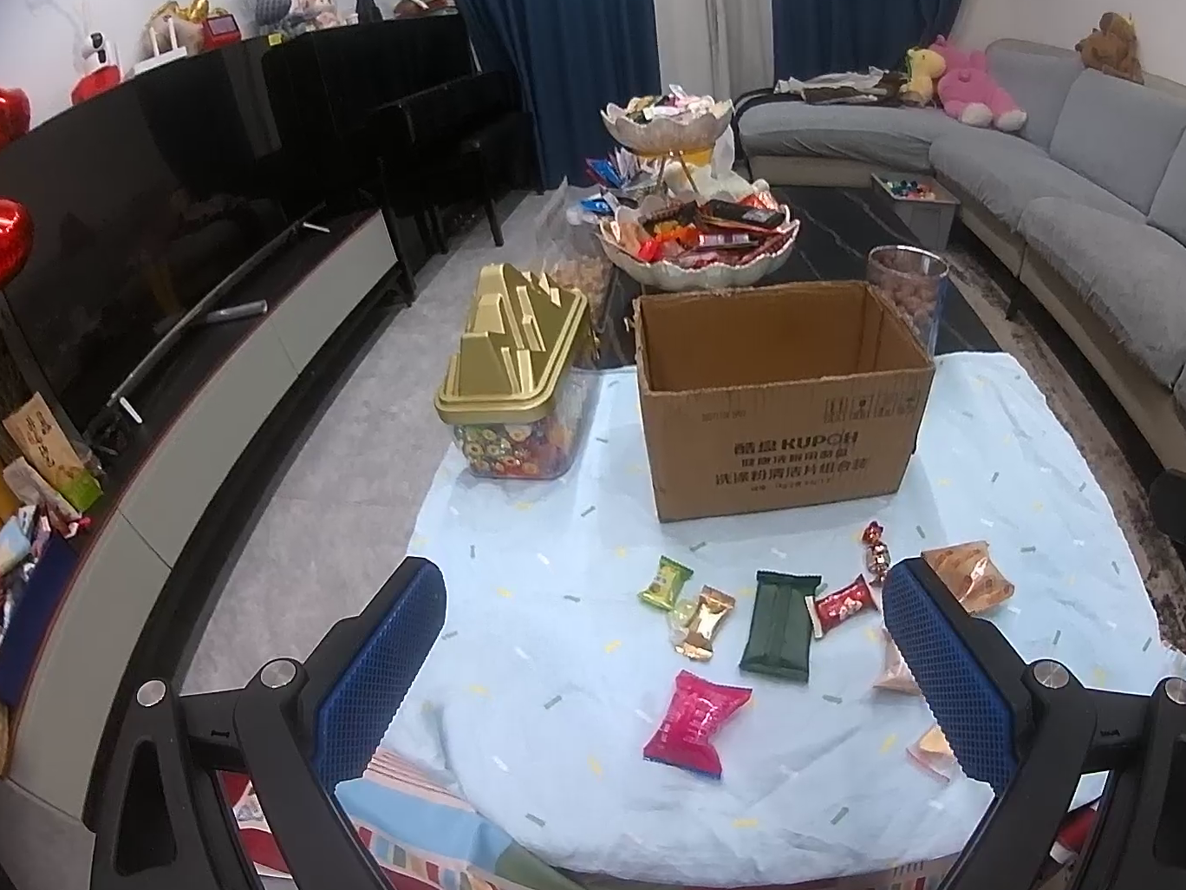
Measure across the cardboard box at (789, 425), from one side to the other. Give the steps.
Actual size ≈ 20.6 cm
Edge pixels: (779, 286), (796, 506)
Size in pixels = √((796 − 779)² + (506 − 286)²) = 221 px
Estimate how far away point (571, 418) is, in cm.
55.2
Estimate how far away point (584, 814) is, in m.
0.285
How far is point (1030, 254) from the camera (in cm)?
119.0
